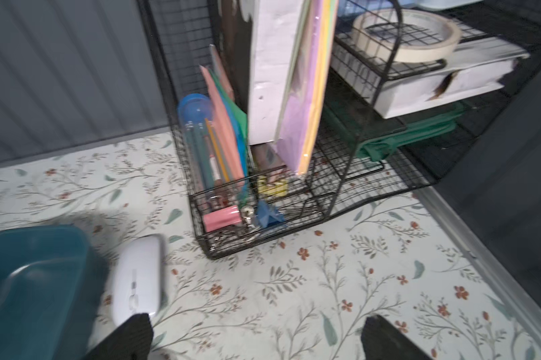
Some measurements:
Query: depth from camera for the white mouse
No need to be exact. Reply in plain English.
Result: In camera coordinates, the white mouse has a depth of 29 cm.
Query: How far left or right should I steer the arm to line up with the white mouse? No need to be exact. Reply in plain English.
Result: The left-right offset of the white mouse with respect to the end effector is 16 cm left.
Query: teleop check: sideways distance from claw to the box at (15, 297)? No need to be exact. Reply in plain English.
Result: The sideways correction needed to align the end effector with the box is 33 cm left.
